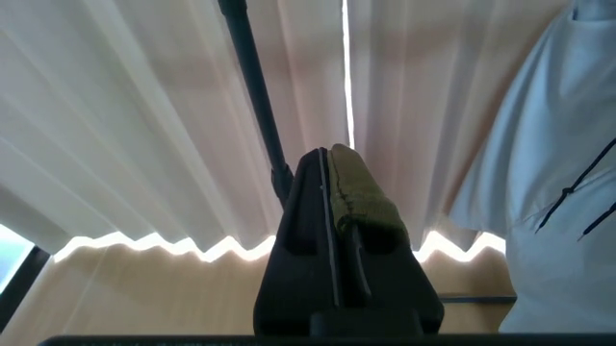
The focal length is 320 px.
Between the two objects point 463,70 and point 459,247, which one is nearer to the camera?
point 463,70

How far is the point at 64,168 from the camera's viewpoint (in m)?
0.932

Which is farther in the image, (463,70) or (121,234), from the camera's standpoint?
(121,234)

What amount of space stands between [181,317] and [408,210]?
0.890 metres

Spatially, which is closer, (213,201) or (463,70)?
(463,70)

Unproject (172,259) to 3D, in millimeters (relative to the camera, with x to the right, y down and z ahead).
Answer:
(-540, 356, 1293)

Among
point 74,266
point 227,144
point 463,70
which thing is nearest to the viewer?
point 463,70

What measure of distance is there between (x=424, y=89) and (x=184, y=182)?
0.708 meters

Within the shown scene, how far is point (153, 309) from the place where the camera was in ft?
3.853

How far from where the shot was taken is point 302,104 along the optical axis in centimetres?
67.8

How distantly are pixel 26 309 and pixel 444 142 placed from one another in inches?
64.05

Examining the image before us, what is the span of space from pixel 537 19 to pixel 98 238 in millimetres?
1590

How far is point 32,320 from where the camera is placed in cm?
121.0

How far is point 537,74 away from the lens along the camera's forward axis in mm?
529

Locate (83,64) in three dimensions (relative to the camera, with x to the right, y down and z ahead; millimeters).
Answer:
(-451, -221, 641)

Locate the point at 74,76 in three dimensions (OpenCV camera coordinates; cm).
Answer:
(-48.5, -20.4, 66.2)

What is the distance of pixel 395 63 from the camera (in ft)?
1.917

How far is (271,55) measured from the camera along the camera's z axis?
23.02 inches

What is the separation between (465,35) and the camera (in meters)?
0.532

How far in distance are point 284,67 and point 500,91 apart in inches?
16.77

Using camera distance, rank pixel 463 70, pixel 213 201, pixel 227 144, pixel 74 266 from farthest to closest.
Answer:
pixel 74 266 → pixel 213 201 → pixel 227 144 → pixel 463 70

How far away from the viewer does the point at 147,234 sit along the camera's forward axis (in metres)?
1.233

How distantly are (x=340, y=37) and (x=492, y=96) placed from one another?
33.3cm
